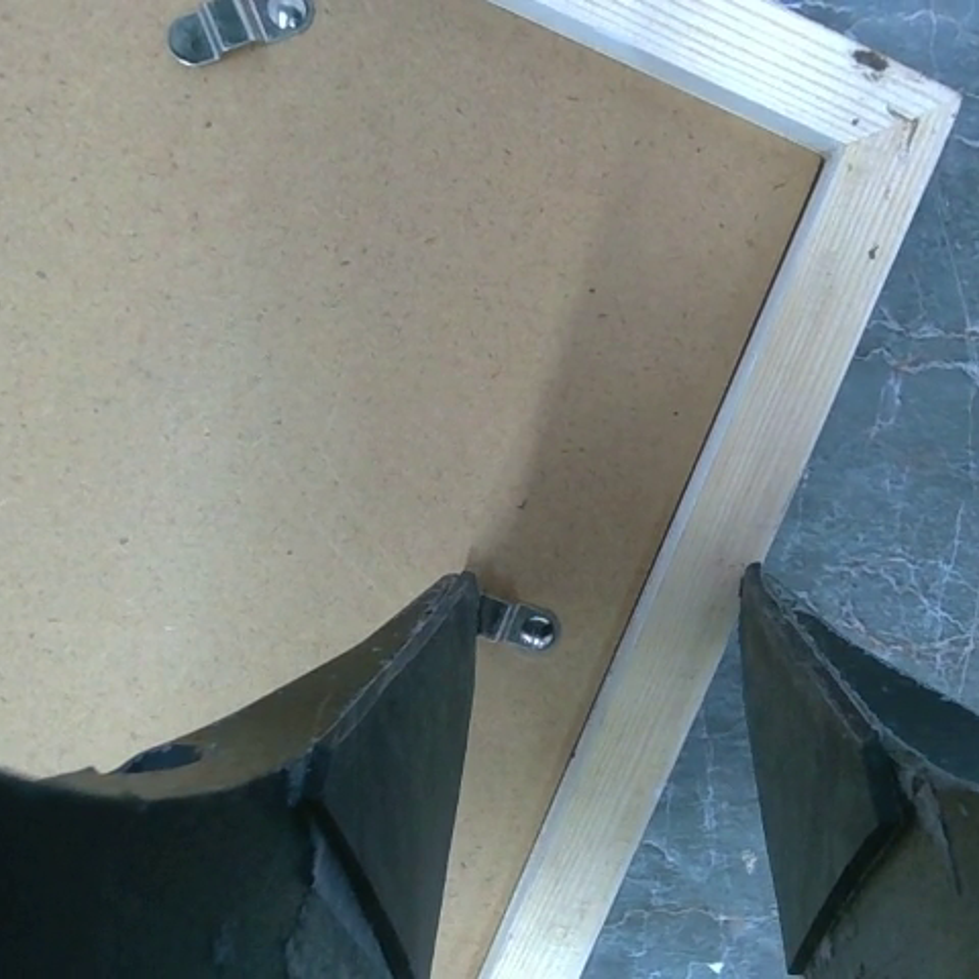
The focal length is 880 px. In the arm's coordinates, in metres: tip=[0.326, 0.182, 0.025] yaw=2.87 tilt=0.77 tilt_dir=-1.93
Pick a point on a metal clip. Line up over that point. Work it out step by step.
Metal clip: pixel (514, 623)
Spot straight below the gripper: (603, 583)
Offset right in the picture ~ -0.016 m
Offset up in the picture ~ -0.006 m
Picture right, in the arm's axes = (cos(yaw), sin(yaw)) = (cos(2.87), sin(2.87)) = (-0.963, 0.268)
Picture up, in the arm's axes = (-sin(yaw), cos(yaw)) = (-0.268, -0.963)
Move = offset right * picture right + offset up * picture up = -0.016 * (-0.963, 0.268) + (-0.006) * (-0.268, -0.963) = (0.017, 0.001) m
New position = tip + move = (0.326, 0.182) + (0.017, 0.001) = (0.343, 0.183) m
Length of the move = sqrt(0.017**2 + 0.001**2) = 0.017 m
Already lined up (within 0.02 m)? 0.017 < 0.02, so yes
